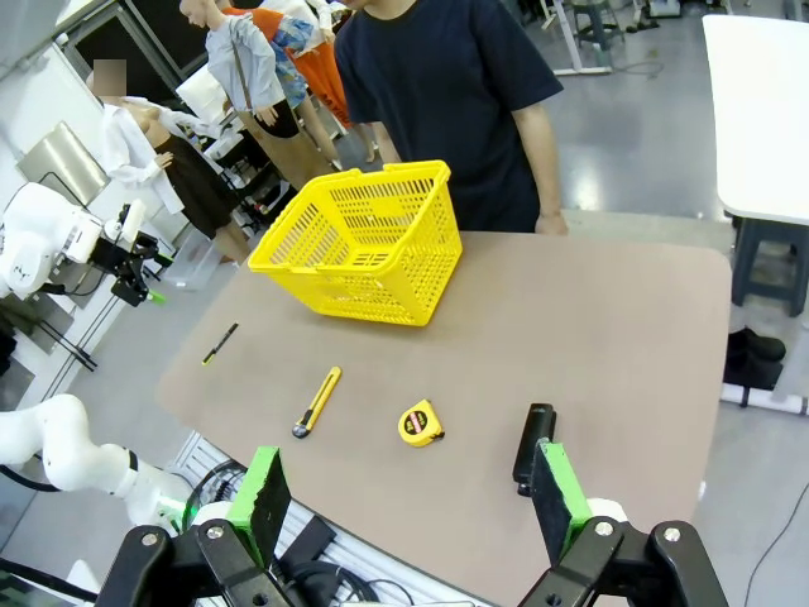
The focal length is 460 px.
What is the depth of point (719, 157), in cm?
74.2
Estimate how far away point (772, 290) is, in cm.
127.6
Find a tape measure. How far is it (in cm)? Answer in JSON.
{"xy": [420, 429], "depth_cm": 64.9}
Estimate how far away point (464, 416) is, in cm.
65.3
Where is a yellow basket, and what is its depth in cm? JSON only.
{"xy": [363, 245], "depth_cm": 101.0}
